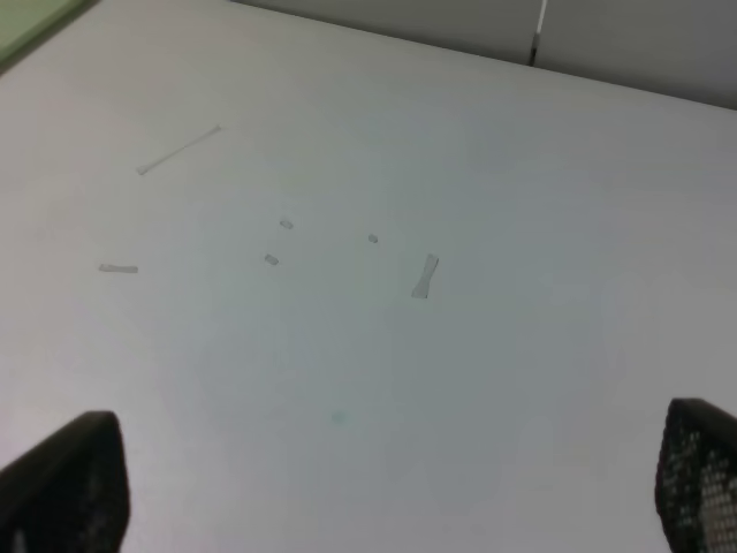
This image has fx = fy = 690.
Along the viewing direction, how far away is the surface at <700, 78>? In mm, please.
approximately 607 millimeters
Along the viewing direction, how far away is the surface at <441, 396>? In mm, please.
approximately 417 millimeters
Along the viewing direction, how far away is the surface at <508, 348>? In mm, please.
approximately 441 millimeters
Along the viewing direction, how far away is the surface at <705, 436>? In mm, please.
approximately 105 millimeters
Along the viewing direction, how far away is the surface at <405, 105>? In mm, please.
approximately 612 millimeters
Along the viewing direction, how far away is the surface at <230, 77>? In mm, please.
approximately 638 millimeters
